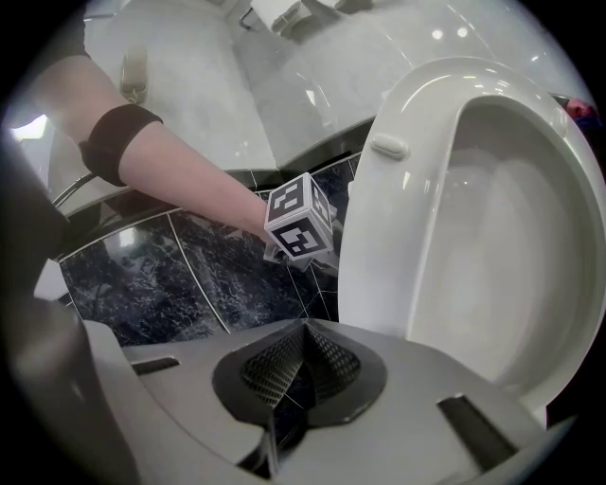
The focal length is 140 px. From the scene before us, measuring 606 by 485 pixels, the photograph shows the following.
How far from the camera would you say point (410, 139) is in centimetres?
8.4

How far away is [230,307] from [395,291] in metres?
0.322

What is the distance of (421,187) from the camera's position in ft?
0.271

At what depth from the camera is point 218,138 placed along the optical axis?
28.8cm

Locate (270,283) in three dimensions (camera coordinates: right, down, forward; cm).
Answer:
(-9.3, 10.9, 38.4)

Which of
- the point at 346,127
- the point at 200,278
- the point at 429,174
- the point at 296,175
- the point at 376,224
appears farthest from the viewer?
the point at 296,175

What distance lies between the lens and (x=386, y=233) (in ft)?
0.345

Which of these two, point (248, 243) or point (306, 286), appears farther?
point (306, 286)

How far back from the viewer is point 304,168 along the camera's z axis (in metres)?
0.385

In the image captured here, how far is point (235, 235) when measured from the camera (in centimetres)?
32.0

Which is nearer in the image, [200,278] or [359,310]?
[359,310]

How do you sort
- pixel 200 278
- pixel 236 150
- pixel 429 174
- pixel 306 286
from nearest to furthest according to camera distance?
pixel 429 174 < pixel 200 278 < pixel 236 150 < pixel 306 286

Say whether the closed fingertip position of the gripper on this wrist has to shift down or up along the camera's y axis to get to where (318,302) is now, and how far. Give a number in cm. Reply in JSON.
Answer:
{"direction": "down", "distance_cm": 18.3}

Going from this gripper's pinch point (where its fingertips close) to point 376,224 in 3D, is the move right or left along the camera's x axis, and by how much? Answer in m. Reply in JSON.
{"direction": "right", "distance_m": 0.068}

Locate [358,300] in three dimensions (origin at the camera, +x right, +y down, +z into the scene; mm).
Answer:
(53, 55, 130)

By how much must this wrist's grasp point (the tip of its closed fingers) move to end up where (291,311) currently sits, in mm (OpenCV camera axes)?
(-34, 161, 327)

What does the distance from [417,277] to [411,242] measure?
0.025 metres

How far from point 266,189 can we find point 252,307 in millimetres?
328

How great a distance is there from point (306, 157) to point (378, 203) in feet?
1.104

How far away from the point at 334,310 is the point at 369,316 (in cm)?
49.9

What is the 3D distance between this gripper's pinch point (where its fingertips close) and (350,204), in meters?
0.108

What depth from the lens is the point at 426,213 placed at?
0.265ft

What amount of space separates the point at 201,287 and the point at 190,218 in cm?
14.1

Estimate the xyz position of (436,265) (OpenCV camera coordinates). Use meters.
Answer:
(0.102, 0.016, 0.087)

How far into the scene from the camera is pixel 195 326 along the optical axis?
8.75 inches

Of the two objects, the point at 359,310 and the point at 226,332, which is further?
the point at 226,332

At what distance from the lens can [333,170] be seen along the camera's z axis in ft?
1.130
